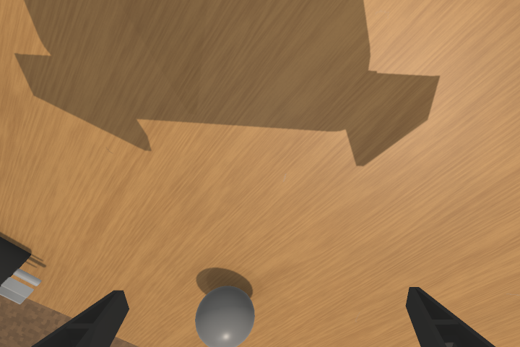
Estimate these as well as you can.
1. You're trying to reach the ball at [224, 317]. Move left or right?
Left.
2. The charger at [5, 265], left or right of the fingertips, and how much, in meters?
0.183 m left.
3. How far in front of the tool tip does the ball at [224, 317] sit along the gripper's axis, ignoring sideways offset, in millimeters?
56 mm.
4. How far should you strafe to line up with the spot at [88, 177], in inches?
4.3 in left.
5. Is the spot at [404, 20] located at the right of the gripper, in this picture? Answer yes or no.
Yes.
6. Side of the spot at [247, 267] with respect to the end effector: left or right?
Left.
